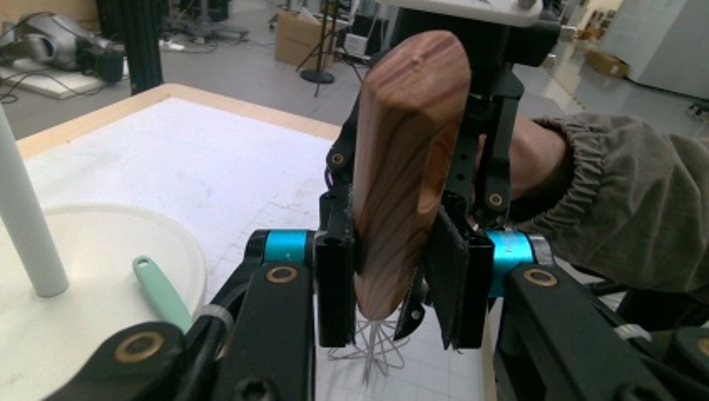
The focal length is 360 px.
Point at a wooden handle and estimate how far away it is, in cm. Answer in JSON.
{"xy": [417, 82], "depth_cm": 6.6}
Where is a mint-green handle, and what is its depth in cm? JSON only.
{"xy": [163, 296], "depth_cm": 26.2}
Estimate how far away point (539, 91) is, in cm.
334.9
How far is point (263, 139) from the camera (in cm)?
53.5
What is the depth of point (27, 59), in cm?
180.4
